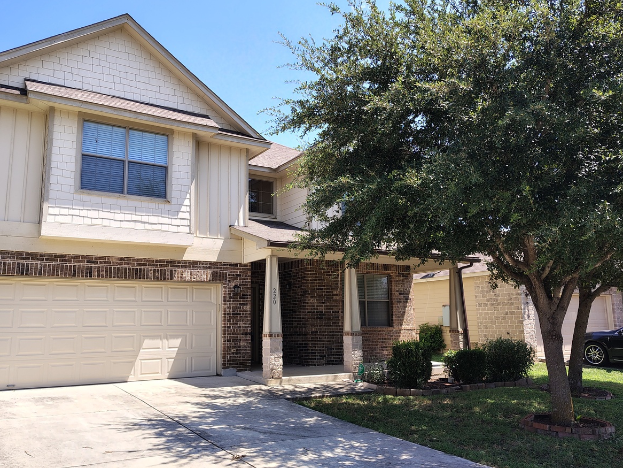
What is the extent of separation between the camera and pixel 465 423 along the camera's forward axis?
835 centimetres

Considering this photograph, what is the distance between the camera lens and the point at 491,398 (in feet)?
33.6

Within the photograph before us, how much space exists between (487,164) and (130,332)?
8509 mm

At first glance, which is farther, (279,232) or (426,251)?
(279,232)

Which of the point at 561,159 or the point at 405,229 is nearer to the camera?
the point at 561,159

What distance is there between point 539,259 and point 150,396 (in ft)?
24.4

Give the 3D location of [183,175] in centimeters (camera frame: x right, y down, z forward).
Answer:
(-307, -140, 1173)

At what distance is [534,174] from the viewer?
6.95 m

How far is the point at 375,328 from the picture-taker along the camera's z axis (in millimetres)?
15328

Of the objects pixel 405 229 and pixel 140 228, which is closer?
pixel 405 229

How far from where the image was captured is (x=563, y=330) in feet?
66.5

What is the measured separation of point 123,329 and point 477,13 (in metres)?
9.43

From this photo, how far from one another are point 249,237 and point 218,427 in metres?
5.17

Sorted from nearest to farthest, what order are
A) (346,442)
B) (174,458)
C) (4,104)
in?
(174,458) < (346,442) < (4,104)

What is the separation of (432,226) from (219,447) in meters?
4.59

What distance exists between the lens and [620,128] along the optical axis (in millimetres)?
6532

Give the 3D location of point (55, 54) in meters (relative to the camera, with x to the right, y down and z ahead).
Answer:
(-5.90, -4.12, 11.15)

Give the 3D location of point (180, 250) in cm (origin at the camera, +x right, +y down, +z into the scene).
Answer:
(-317, 40, 1180)

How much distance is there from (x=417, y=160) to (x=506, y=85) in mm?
1952

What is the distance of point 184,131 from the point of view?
1176cm

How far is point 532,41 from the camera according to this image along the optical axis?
7.21 metres

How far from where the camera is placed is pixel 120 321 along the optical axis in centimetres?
1112

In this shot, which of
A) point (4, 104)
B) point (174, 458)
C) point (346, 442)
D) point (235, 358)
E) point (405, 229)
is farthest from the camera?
point (235, 358)
